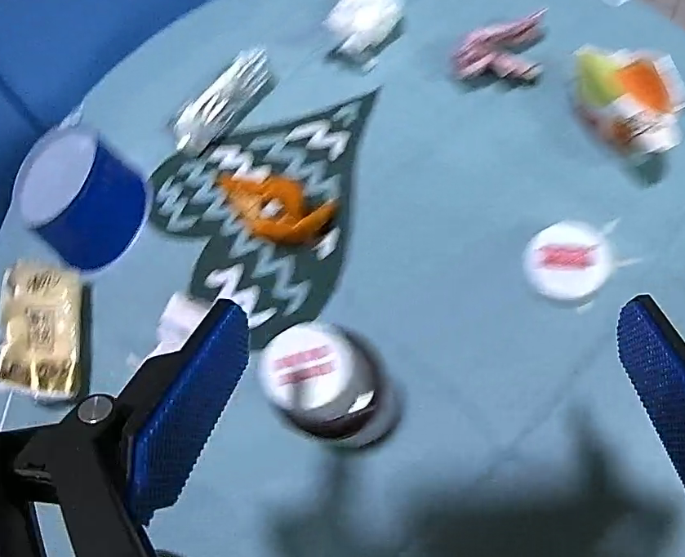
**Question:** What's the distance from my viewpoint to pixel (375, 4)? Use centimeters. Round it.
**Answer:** That's 29 cm.

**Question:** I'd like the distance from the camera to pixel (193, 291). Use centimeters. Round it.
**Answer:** The camera is 27 cm from pixel (193, 291).

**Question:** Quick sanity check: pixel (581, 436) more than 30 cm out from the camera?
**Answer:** No

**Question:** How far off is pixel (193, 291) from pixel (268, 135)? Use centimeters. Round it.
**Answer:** My estimate is 10 cm.

